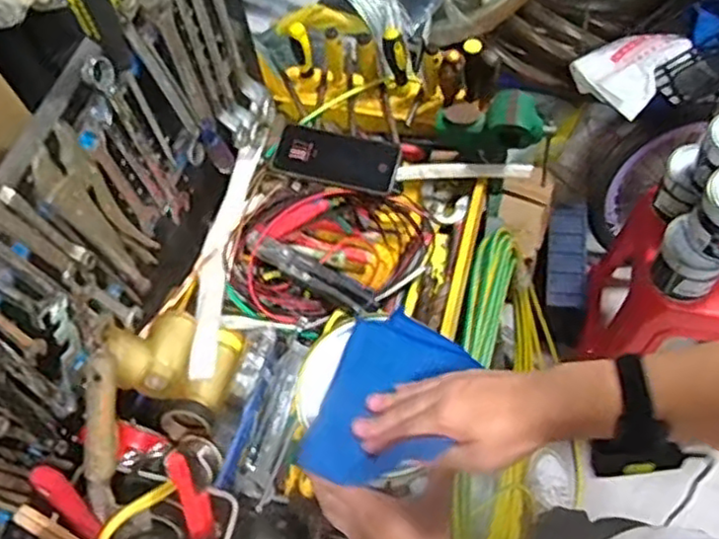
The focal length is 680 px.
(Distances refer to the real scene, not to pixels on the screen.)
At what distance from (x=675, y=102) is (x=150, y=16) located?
3.440ft

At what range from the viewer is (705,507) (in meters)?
1.258

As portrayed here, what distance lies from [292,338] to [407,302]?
0.502 feet

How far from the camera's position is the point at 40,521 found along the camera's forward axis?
0.610m

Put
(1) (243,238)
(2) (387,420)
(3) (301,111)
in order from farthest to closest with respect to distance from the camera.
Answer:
(3) (301,111), (1) (243,238), (2) (387,420)

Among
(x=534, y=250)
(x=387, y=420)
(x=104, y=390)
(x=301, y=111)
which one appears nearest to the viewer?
(x=387, y=420)

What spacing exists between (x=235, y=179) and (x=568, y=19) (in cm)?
101.6

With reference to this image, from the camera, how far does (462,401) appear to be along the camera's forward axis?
0.528 meters

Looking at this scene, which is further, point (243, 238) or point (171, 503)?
point (243, 238)

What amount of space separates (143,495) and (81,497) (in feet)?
0.224

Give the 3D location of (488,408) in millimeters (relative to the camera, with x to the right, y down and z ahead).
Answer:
(99, 107, 517)

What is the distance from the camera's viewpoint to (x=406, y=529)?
0.569m

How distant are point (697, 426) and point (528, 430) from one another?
117 mm

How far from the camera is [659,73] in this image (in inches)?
49.27

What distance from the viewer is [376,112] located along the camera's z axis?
0.995 meters

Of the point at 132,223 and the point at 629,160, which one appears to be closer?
the point at 132,223

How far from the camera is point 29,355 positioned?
0.583 metres

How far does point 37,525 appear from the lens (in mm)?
606

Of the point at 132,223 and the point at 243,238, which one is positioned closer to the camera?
the point at 132,223

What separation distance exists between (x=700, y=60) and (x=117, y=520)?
1.202m

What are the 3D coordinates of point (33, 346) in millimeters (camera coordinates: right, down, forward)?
(-269, 63, 582)

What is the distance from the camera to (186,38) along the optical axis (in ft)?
2.347

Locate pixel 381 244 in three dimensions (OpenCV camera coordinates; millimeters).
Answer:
(31, -35, 936)
